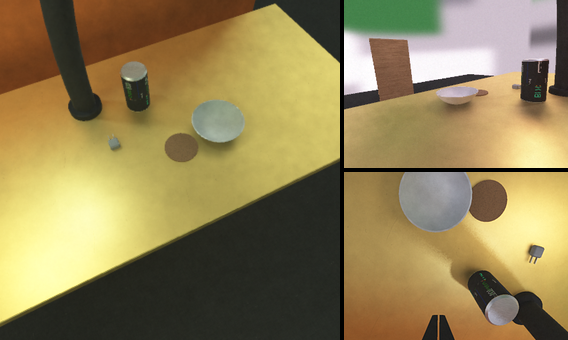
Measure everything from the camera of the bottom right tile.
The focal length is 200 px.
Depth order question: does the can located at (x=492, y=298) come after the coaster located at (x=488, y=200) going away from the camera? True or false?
False

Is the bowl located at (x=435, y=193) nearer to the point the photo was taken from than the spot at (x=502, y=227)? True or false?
True

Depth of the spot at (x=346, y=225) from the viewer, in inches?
14.6 in

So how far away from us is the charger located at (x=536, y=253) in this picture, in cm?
46.7 cm

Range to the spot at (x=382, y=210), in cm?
37.6 cm

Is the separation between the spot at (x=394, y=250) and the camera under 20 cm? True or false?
False

